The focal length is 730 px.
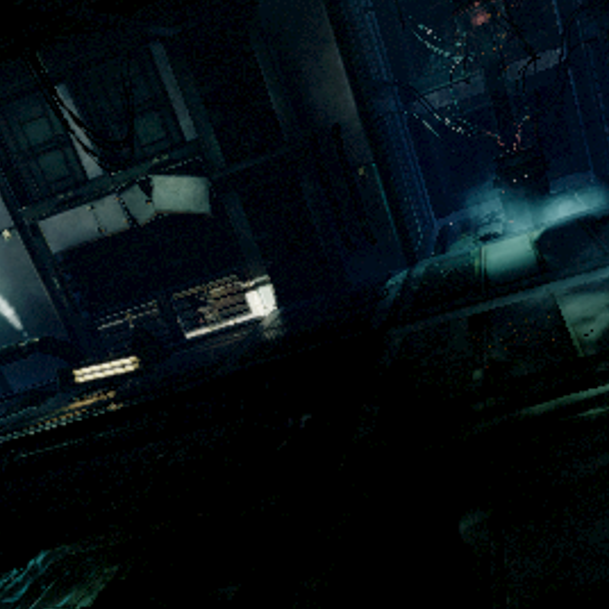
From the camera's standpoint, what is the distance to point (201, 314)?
12717 mm

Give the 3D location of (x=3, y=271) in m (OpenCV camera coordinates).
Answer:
(-5.19, -0.49, 13.16)

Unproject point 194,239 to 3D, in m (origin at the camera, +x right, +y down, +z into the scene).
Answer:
(-1.76, -0.99, 12.23)

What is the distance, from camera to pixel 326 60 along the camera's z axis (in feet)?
36.5

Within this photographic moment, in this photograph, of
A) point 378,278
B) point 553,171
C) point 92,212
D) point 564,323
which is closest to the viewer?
point 564,323

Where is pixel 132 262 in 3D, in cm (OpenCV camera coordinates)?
(-289, -65, 1282)

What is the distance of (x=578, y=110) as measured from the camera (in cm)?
1392

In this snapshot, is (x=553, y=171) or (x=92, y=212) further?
(x=553, y=171)

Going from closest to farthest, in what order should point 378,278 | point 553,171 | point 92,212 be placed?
point 378,278
point 92,212
point 553,171

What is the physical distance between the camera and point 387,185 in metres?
11.4

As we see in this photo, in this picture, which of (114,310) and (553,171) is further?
(553,171)

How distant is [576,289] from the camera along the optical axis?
7.11 meters

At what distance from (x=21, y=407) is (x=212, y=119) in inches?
217

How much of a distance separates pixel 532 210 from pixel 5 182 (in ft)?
28.4

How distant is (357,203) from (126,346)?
494 centimetres

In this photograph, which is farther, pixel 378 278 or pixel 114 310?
pixel 114 310

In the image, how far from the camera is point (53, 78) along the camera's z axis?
11.3 metres

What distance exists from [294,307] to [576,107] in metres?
6.75

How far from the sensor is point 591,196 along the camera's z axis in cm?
1232

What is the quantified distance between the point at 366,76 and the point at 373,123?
1.18 m

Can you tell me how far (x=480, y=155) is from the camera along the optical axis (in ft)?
47.2

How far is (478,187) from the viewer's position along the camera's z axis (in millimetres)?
14515

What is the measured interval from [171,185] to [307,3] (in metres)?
3.38
